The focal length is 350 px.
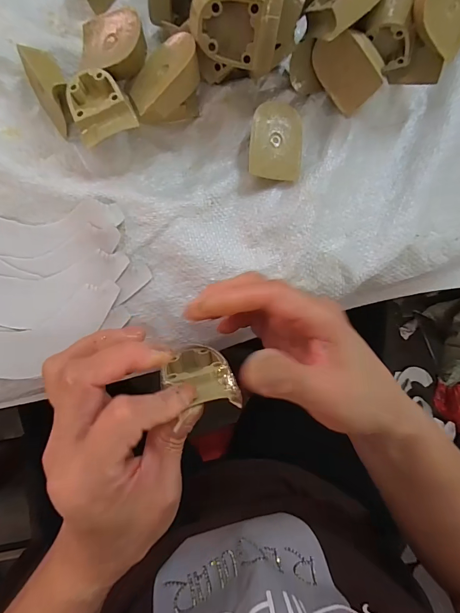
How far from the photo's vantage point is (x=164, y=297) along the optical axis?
0.858 feet

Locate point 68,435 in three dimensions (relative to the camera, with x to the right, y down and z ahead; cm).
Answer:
(-7.4, 6.0, 16.0)

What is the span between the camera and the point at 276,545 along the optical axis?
0.246 meters

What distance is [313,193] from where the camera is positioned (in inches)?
10.72

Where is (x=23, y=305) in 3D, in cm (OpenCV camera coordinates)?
(-14.7, -0.1, 24.9)

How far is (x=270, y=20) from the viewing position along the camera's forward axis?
22.0cm

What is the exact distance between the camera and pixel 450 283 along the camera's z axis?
338mm

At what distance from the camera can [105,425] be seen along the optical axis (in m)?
0.149

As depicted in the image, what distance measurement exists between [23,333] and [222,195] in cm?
17.8

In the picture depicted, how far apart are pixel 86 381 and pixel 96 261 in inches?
4.74

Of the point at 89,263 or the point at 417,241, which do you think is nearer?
the point at 89,263

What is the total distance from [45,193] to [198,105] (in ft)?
0.457

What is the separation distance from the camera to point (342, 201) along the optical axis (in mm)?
285

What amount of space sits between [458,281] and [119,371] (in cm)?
32.8

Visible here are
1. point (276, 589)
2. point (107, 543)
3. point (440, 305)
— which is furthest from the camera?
point (440, 305)

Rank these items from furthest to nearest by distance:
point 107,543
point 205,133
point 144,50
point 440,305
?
point 440,305, point 205,133, point 144,50, point 107,543

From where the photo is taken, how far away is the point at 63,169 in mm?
259

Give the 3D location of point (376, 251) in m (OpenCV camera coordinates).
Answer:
(0.120, -0.045, 0.286)

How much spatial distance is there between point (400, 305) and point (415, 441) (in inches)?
37.05

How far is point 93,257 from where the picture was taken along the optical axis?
0.826ft

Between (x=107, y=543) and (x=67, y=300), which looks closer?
(x=107, y=543)

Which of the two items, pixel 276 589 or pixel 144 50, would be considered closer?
pixel 276 589

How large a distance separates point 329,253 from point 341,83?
0.132m
